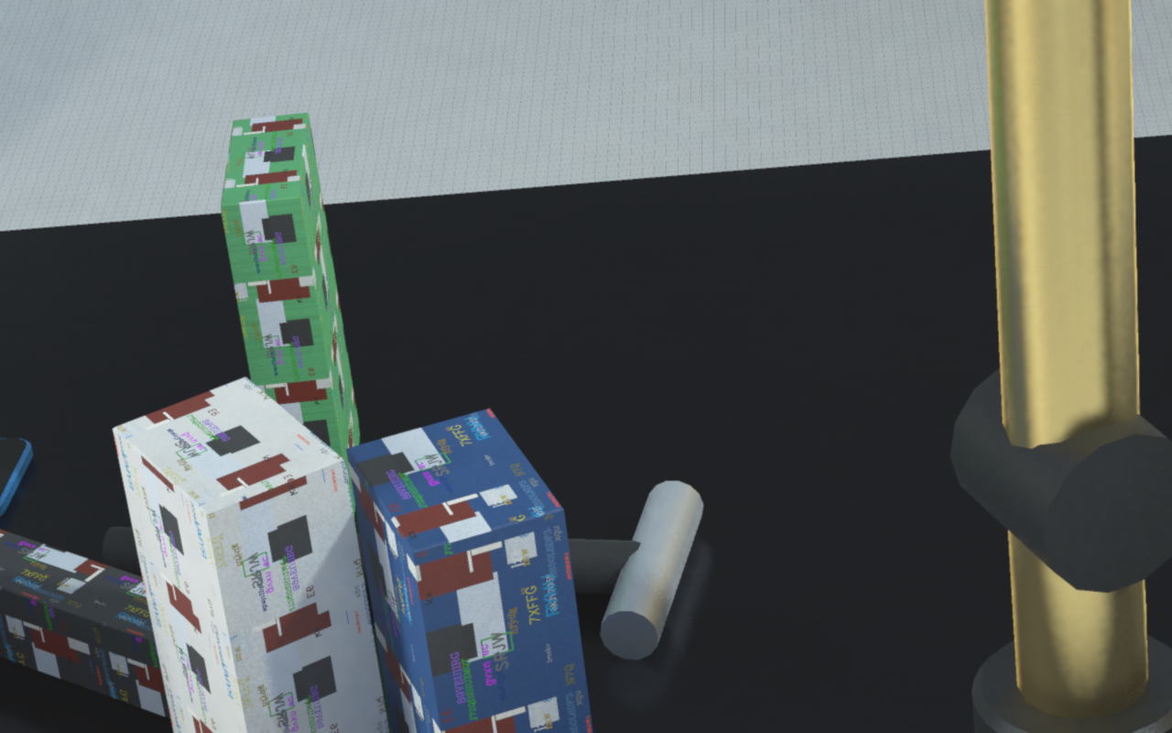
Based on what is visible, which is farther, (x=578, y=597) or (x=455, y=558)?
(x=578, y=597)

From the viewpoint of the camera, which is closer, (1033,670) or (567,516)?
(1033,670)

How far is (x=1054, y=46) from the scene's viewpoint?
1.35 m

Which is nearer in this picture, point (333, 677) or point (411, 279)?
point (333, 677)

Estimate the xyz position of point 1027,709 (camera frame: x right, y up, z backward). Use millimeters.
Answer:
(185, -143, -1506)

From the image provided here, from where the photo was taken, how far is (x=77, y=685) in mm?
1662

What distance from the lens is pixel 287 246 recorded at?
66.10 inches

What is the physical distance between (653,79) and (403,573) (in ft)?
7.24

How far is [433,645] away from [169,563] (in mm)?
129

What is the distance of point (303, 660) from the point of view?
4.954ft

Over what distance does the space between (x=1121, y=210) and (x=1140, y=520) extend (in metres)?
0.13

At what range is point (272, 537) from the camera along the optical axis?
147.7 cm

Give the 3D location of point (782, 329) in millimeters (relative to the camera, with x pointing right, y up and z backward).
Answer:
(103, 19, -1880)

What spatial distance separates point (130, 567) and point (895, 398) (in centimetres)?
39.1

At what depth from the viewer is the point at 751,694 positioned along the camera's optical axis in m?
1.60

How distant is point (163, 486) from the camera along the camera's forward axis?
1.49 metres

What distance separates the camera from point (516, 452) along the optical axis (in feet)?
4.93

